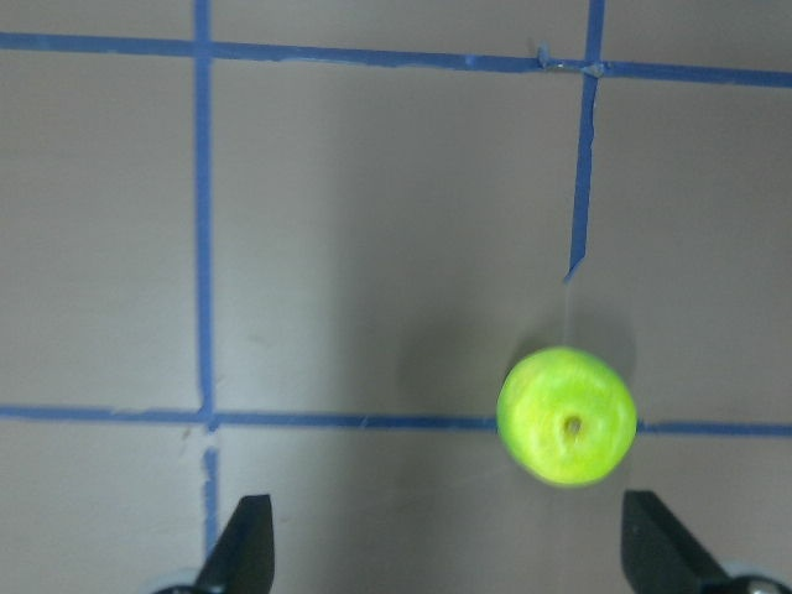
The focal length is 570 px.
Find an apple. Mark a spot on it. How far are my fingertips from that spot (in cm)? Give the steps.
Where the fingertips would meet: pixel (443, 505), depth ≈ 16.0 cm
Apple: pixel (567, 420), depth ≈ 32.5 cm
Ahead = object depth − fingertip depth = 32.5 − 16.0 = 16.5 cm
Right of the fingertips ≈ 8.3 cm
Down from the fingertips ≈ 1.1 cm
Straight-line distance = √(ahead² + right² + down²) = √(16.5² + 8.3² + 1.1²) = 18.5 cm
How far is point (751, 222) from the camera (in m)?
0.378
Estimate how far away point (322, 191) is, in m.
0.369
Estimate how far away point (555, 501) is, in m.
0.397
